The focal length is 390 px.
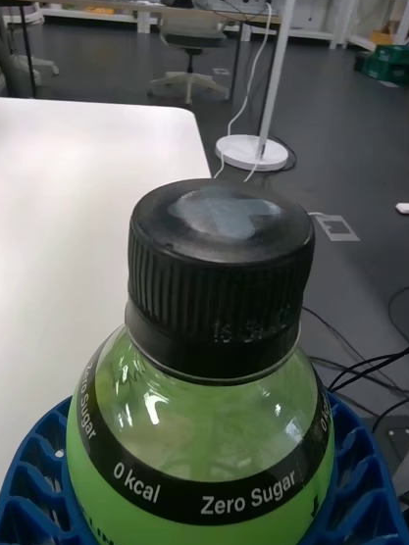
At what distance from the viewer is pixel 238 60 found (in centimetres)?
402.9

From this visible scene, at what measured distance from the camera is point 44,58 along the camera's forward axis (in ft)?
12.587

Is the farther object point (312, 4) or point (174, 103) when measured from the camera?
point (312, 4)

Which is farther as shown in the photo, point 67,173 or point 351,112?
point 351,112

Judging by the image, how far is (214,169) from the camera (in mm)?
2242

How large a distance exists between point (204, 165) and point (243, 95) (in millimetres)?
3166

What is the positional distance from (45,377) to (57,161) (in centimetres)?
35.2

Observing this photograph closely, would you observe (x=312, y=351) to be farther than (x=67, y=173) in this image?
Yes

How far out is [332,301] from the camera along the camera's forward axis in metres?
1.452

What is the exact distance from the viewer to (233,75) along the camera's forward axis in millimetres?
3567

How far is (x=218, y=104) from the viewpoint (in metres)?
3.148

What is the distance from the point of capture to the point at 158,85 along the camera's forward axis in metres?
3.361

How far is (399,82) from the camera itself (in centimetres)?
418.5

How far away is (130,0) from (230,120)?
3.437 feet

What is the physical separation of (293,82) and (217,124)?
1594 millimetres

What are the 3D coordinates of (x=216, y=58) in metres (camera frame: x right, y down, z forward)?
(0.131, -2.392, 4.218)

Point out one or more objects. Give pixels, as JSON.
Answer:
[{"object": "cap", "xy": [222, 266]}]

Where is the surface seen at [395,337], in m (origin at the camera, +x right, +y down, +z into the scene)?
(0.658, 0.224, 1.336)
